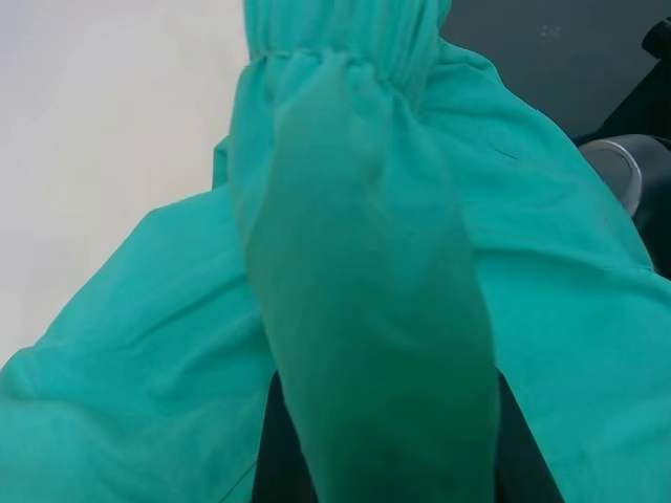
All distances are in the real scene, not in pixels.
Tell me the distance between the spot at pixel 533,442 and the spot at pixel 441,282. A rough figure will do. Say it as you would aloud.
Five centimetres.
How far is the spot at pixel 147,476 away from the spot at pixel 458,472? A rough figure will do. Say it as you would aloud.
Nine centimetres.
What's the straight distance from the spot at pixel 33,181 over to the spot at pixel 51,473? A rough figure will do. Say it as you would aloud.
Eighteen centimetres.
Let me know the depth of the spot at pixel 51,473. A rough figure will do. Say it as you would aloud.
Twelve centimetres.
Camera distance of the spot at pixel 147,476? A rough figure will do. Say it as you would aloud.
Twelve centimetres.
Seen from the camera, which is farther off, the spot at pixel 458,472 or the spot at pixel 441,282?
The spot at pixel 441,282.
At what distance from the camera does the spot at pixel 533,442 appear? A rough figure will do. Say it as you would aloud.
Seven centimetres.
